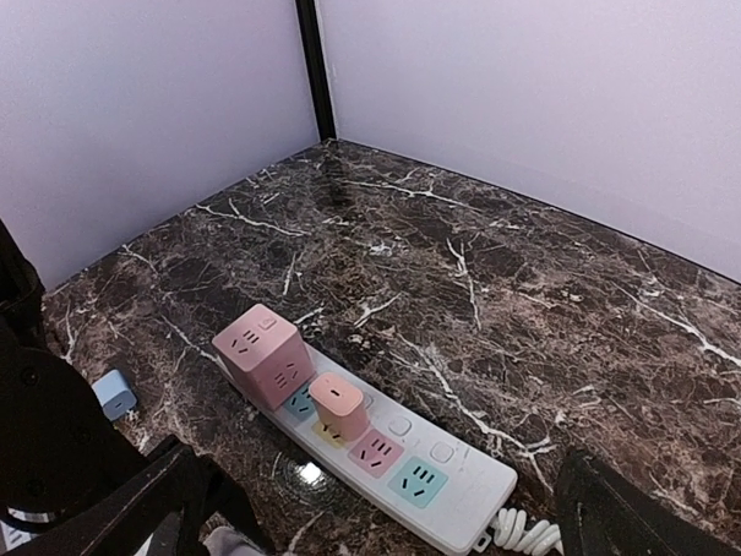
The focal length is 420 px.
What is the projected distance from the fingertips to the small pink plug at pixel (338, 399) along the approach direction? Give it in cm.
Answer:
16.7 cm
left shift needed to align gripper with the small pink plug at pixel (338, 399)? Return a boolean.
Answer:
true
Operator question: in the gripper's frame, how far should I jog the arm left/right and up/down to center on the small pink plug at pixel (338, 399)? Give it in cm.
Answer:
3.2 cm to the left, 13.5 cm down
